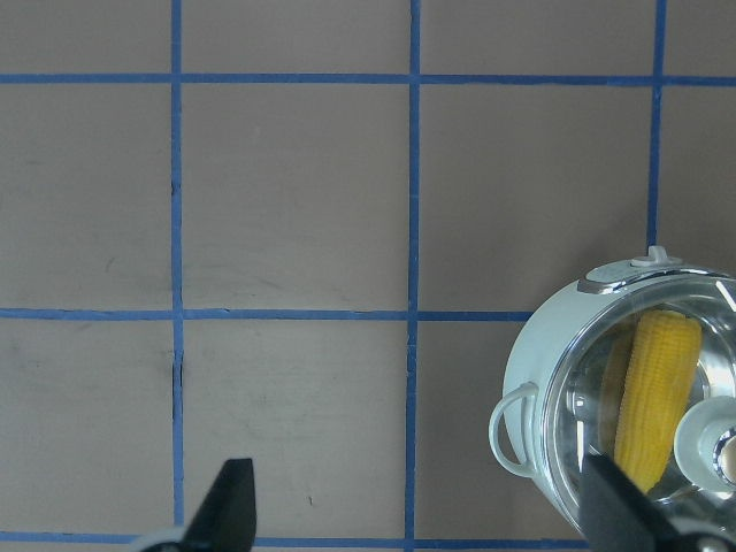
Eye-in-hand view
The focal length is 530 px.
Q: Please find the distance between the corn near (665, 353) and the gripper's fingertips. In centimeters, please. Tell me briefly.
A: It measures 37.1 cm.
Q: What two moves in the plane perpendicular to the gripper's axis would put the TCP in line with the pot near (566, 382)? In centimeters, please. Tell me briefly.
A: Move 13.9 cm right and 5.0 cm down.
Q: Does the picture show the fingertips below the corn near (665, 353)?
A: Yes.
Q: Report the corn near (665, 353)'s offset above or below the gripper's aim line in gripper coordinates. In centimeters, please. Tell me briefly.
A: Go 3.7 cm down.
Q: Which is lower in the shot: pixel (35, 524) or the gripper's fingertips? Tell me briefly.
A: Pixel (35, 524) is lower in the shot.
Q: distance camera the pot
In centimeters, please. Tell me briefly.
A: Roughly 41.4 cm.
